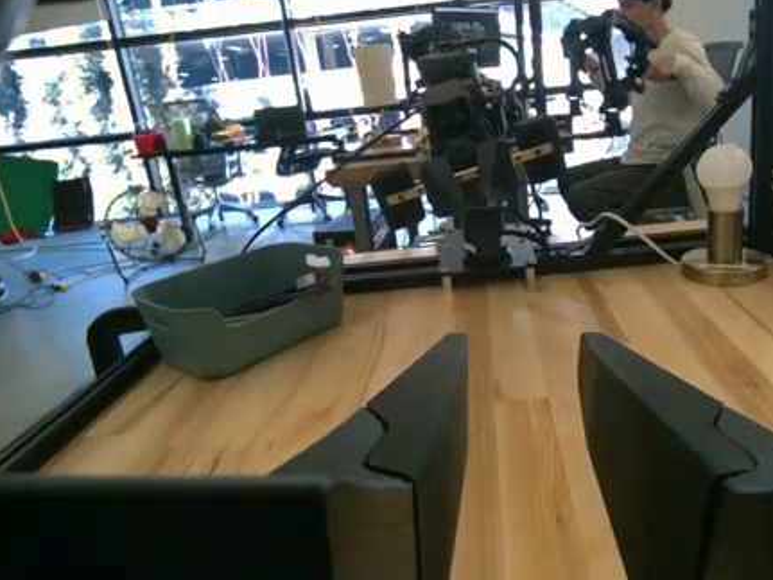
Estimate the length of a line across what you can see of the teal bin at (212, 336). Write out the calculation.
Physical size ≈ 19.7 cm
Opposite edges: (155, 341), (342, 277)
Apparent size = sqrt((342 - 155)^2 + (341 - 277)^2) = 198 px
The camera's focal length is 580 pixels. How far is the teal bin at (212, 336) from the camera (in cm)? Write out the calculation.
Distance = focal length * physical size / apparent size = 580 * 19.7 / 198 = 57.7 cm
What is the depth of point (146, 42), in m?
4.35
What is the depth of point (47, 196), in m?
4.07
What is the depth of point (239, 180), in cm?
412.0
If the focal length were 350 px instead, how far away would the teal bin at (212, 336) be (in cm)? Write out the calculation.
Distance = focal length * physical size / apparent size = 350 * 19.7 / 198 = 34.8 cm
